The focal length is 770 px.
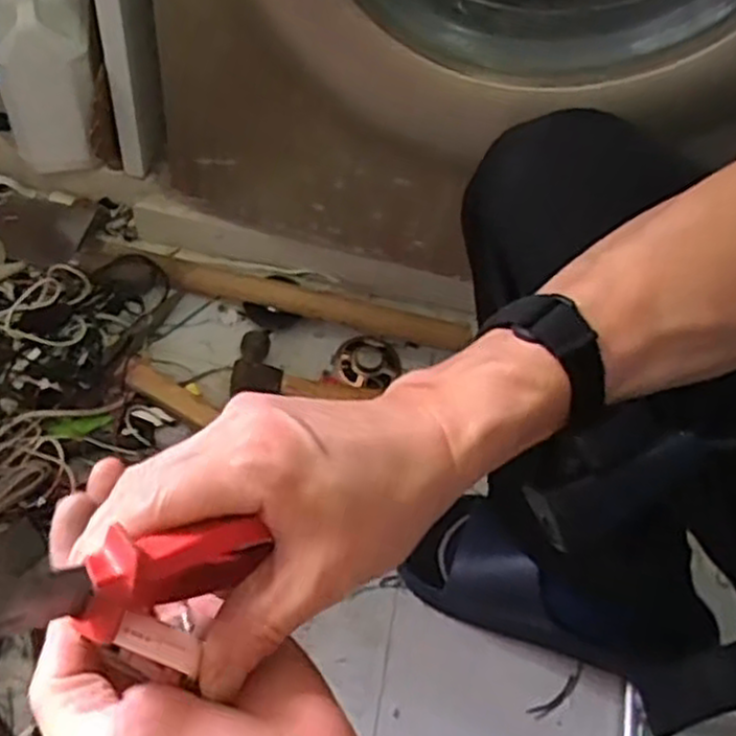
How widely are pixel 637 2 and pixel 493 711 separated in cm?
61.9

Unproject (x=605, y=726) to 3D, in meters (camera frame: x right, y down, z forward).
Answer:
(0.203, 0.308, 0.762)

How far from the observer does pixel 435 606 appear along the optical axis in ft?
2.550

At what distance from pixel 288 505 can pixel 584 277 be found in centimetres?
17.1

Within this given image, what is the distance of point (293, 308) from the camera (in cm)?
86.6

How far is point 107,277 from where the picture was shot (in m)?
0.815

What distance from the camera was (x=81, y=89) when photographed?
762 millimetres

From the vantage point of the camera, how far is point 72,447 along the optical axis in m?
0.770

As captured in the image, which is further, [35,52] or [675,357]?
[35,52]

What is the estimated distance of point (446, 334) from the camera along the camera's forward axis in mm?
861

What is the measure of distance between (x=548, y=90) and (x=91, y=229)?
0.593 m

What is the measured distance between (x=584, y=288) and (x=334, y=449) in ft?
0.456

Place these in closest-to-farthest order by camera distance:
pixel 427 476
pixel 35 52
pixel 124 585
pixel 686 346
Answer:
pixel 124 585 → pixel 427 476 → pixel 686 346 → pixel 35 52

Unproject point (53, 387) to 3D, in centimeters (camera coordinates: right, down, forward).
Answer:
(-32.2, 2.1, 77.1)

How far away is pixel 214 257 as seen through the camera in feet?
3.005

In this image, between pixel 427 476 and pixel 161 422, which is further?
pixel 161 422

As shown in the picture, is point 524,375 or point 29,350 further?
point 29,350

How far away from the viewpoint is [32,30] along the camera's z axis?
2.286 feet

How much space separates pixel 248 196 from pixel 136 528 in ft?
1.914

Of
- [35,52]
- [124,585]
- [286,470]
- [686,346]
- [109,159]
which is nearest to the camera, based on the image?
[124,585]

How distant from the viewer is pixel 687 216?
14.24 inches

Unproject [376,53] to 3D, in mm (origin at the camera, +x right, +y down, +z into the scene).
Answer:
(8, -248, 590)

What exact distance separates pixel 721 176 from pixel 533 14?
32.9 centimetres
